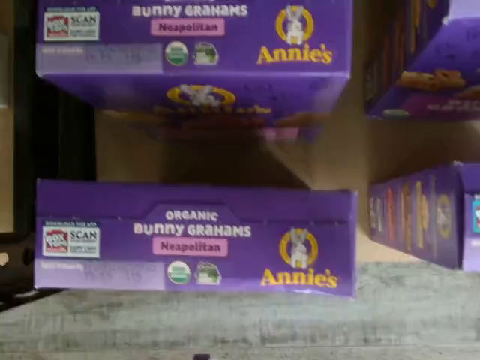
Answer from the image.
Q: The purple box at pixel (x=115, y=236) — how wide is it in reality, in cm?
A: 4.3 centimetres
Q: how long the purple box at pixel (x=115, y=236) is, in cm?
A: 13.5 centimetres
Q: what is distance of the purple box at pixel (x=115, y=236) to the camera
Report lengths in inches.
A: 7.5 inches
